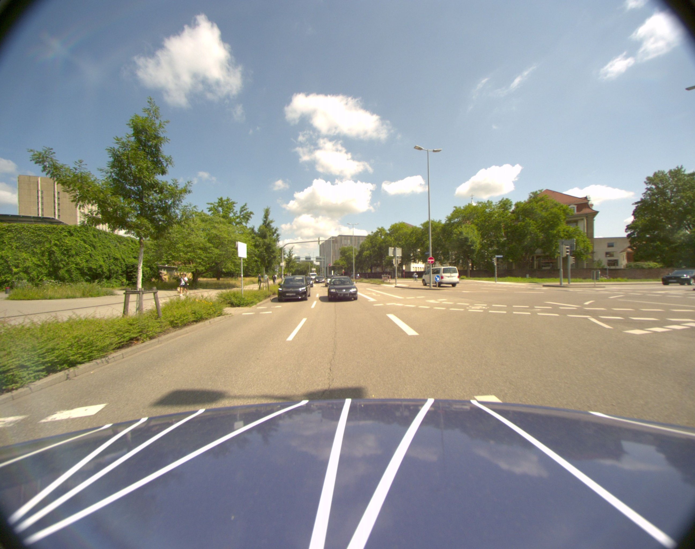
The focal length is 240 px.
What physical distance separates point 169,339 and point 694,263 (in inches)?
2977

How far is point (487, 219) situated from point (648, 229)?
111 feet

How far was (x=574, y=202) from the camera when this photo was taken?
59.4 meters

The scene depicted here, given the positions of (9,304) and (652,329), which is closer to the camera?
(652,329)

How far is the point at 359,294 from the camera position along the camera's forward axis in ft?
67.3

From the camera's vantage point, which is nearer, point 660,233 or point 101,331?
point 101,331

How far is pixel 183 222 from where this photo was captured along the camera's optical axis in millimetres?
6857

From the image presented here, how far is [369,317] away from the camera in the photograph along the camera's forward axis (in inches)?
376

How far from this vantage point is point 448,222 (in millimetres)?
70240

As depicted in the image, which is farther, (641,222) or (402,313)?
(641,222)

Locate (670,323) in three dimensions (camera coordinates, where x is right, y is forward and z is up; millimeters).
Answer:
(9291, 7057, -1345)

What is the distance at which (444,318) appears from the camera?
28.9ft

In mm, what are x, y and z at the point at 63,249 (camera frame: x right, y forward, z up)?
(-24966, 21343, 2410)

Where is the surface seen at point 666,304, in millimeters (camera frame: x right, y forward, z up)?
(13198, 10136, -1144)

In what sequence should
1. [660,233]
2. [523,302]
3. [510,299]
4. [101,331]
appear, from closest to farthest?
[101,331] < [523,302] < [510,299] < [660,233]

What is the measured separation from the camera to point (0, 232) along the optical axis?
20.5 metres

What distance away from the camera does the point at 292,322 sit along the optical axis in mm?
8833

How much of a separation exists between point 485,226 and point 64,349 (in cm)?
6392

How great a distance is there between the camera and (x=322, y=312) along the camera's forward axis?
10769 mm

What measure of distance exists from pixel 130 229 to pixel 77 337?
2594mm

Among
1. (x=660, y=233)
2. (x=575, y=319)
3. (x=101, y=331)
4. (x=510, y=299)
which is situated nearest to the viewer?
(x=101, y=331)

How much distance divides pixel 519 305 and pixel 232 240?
78.3 feet

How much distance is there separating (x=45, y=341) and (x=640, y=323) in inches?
555
